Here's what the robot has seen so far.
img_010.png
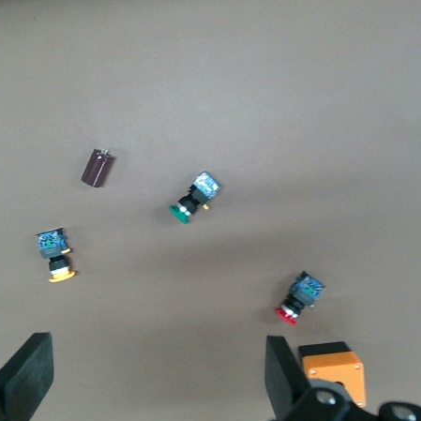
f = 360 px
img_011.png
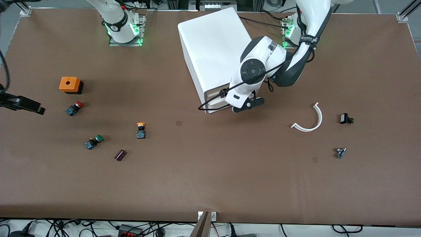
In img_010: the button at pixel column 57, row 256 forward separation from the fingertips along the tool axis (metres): 0.395
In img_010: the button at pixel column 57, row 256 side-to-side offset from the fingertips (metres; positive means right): -0.184
